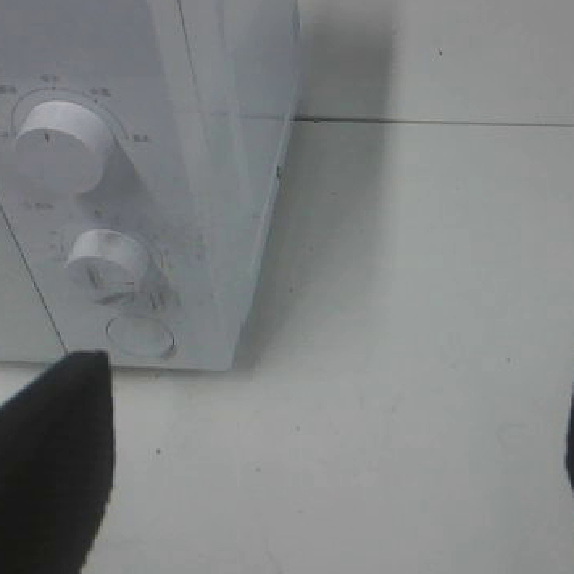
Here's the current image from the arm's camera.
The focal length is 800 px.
Of the two sideways gaps around the microwave at [62, 20], is the gap to the left border the larger one? no
What sign is the microwave at [62, 20]'s horizontal offset from centre if rightward counts as positive, negative or positive? negative
